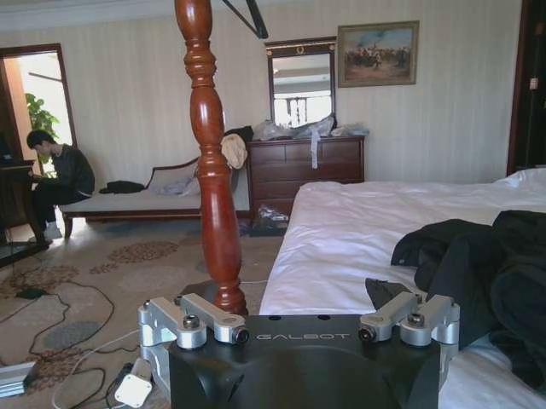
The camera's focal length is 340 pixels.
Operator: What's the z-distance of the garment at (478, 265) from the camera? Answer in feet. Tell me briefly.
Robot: Around 1.5 feet.
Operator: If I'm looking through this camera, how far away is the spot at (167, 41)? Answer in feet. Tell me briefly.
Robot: Estimated at 12.2 feet.
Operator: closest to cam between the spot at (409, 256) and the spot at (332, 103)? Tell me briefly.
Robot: the spot at (409, 256)
